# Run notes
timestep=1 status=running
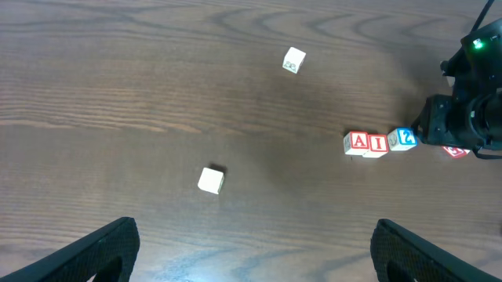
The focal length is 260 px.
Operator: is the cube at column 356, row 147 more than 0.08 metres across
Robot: No.
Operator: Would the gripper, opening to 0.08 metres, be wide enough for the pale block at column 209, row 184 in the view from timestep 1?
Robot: Yes.
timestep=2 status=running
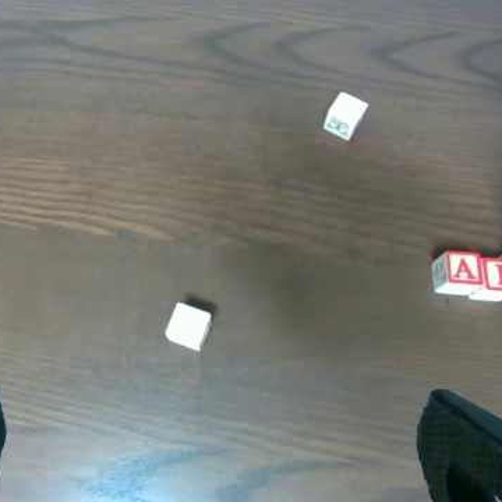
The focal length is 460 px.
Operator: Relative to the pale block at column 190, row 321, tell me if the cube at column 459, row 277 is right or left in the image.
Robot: Right.
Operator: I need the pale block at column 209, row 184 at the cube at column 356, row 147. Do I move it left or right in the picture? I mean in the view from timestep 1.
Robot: Right.
